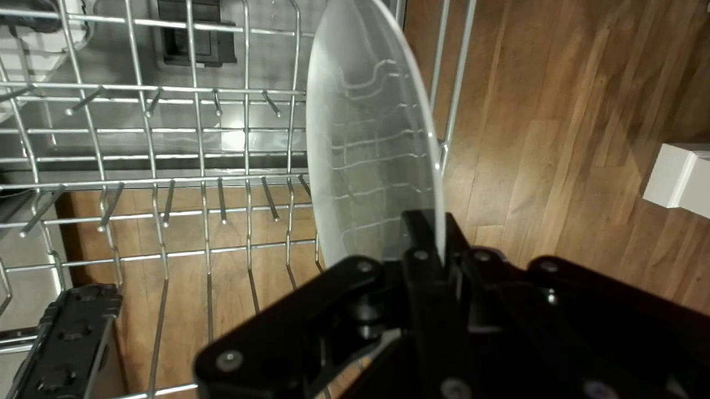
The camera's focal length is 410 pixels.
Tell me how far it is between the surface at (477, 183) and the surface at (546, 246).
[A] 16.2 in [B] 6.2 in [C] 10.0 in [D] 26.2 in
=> [A]
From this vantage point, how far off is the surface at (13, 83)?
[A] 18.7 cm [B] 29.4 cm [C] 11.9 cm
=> [B]
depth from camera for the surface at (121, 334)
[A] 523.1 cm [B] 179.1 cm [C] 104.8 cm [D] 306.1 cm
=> [C]
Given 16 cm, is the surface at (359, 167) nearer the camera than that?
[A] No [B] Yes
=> [A]
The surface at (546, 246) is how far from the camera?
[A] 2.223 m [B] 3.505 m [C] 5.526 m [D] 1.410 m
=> [D]
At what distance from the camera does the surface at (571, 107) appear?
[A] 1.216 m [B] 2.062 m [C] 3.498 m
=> [A]
